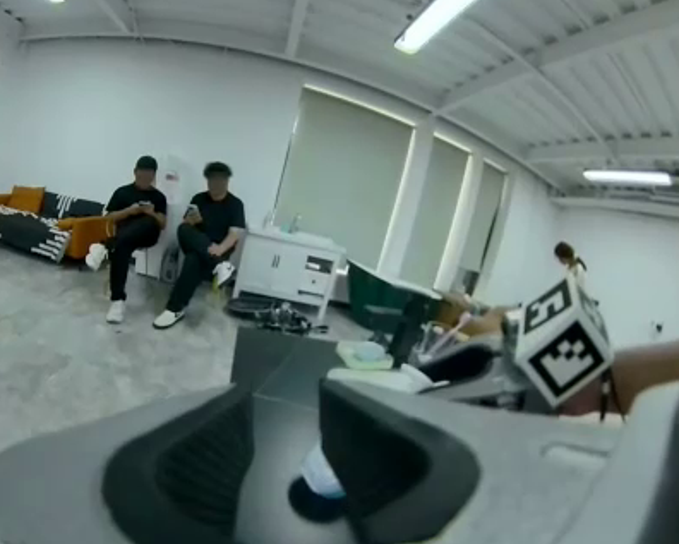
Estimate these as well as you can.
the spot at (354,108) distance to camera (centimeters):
283
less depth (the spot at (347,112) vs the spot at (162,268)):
spot at (162,268)
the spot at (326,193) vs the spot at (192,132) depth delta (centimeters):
73
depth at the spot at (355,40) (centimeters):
205
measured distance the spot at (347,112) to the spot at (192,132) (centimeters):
182
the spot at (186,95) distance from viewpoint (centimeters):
213
